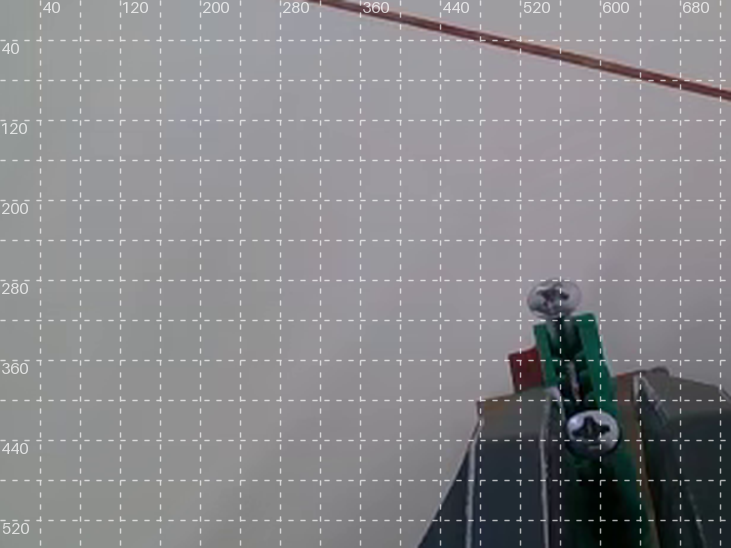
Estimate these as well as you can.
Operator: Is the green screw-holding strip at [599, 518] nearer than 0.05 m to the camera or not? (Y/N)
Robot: N.
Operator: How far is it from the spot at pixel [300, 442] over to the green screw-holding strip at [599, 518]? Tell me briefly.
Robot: Approximately 0.053 m.
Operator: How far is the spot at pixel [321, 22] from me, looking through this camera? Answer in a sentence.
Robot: It's about 0.206 m away.
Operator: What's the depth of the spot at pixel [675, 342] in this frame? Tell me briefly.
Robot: Roughly 0.128 m from the viewpoint.
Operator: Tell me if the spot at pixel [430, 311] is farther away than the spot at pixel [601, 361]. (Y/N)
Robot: Y.
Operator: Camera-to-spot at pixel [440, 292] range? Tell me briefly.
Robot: About 0.145 m from the camera.
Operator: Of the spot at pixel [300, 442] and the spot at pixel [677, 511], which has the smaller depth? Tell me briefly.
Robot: the spot at pixel [677, 511]
